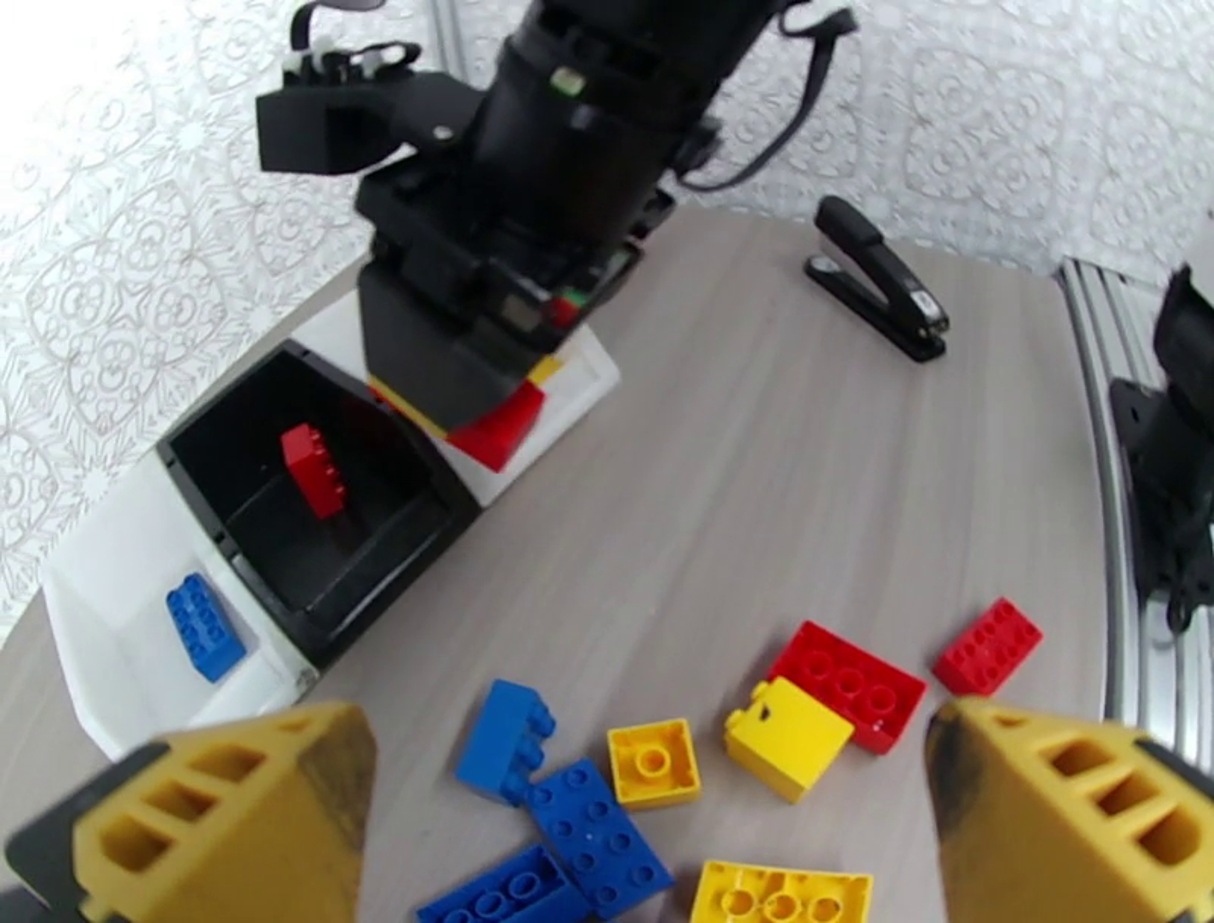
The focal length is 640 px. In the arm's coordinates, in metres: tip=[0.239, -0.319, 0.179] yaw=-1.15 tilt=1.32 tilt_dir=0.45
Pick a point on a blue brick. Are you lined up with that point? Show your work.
Blue brick: pixel (609, 859)
Spot straight below the gripper: (678, 880)
Offset right in the picture ≈ -0.025 m
Offset up in the picture ≈ 0.007 m
Picture right, in the arm's axes = (cos(yaw), sin(yaw)) = (cos(-1.15), sin(-1.15)) = (0.408, -0.913)
Picture up, in the arm's axes = (-sin(yaw), cos(yaw)) = (0.913, 0.408)
Move = offset right * picture right + offset up * picture up = -0.025 * (0.408, -0.913) + 0.007 * (0.913, 0.408) = (-0.004, 0.026) m
Target = tip + move = (0.239, -0.319) + (-0.004, 0.026) = (0.235, -0.293) m
Distance to move = sqrt((-0.004)^2 + 0.026^2) = 0.026 m
Lined up (within 0.02 m)? 0.026 >= 0.02, so no
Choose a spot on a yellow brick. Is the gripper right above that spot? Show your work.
Yellow brick: pixel (786, 738)
Spot straight below the gripper: (678, 880)
Offset right in the picture ≈ 0.043 m
Offset up in the picture ≈ 0.050 m
Picture right, in the arm's axes = (cos(yaw), sin(yaw)) = (cos(-1.15), sin(-1.15)) = (0.408, -0.913)
Picture up, in the arm's axes = (-sin(yaw), cos(yaw)) = (0.913, 0.408)
Move = offset right * picture right + offset up * picture up = 0.043 * (0.408, -0.913) + 0.050 * (0.913, 0.408) = (0.063, -0.019) m
Target = tip + move = (0.239, -0.319) + (0.063, -0.019) = (0.302, -0.338) m
Distance to move = sqrt(0.063^2 + (-0.019)^2) = 0.066 m
Lined up (within 0.02 m)? 0.066 >= 0.02, so no
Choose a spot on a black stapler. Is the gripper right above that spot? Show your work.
Black stapler: pixel (858, 267)
Spot straight below the gripper: (678, 880)
Offset right in the picture ≈ 0.156 m
Offset up in the picture ≈ 0.385 m
Picture right, in the arm's axes = (cos(yaw), sin(yaw)) = (cos(-1.15), sin(-1.15)) = (0.408, -0.913)
Picture up, in the arm's axes = (-sin(yaw), cos(yaw)) = (0.913, 0.408)
Move = offset right * picture right + offset up * picture up = 0.156 * (0.408, -0.913) + 0.385 * (0.913, 0.408) = (0.415, 0.015) m
Target = tip + move = (0.239, -0.319) + (0.415, 0.015) = (0.654, -0.304) m
Distance to move = sqrt(0.415^2 + 0.015^2) = 0.415 m
Lined up (within 0.02 m)? 0.415 >= 0.02, so no
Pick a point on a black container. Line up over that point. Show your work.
Black container: pixel (225, 469)
Spot straight below the gripper: (678, 880)
Offset right in the picture ≈ -0.279 m
Offset up in the picture ≈ 0.206 m
Picture right, in the arm's axes = (cos(yaw), sin(yaw)) = (cos(-1.15), sin(-1.15)) = (0.408, -0.913)
Picture up, in the arm's axes = (-sin(yaw), cos(yaw)) = (0.913, 0.408)
Move = offset right * picture right + offset up * picture up = -0.279 * (0.408, -0.913) + 0.206 * (0.913, 0.408) = (0.074, 0.339) m
Target = tip + move = (0.239, -0.319) + (0.074, 0.339) = (0.313, 0.020) m
Distance to move = sqrt(0.074^2 + 0.339^2) = 0.347 m
Already lined up (within 0.02 m)? 0.347 >= 0.02, so no
